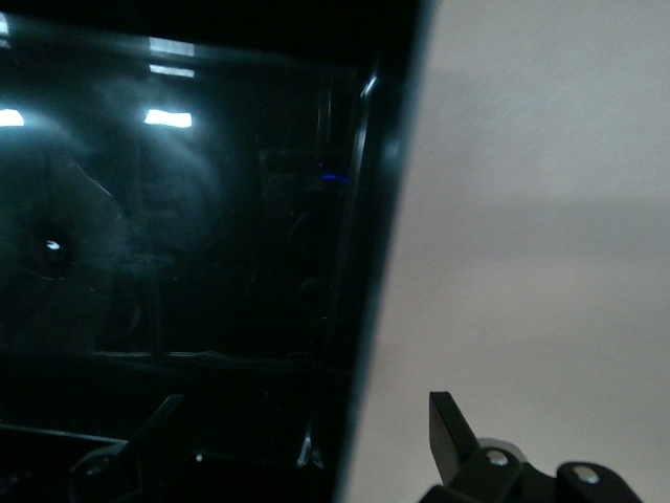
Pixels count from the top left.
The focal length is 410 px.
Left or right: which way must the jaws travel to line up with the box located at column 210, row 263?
Left
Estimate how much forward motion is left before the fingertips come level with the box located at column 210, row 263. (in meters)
0.049 m
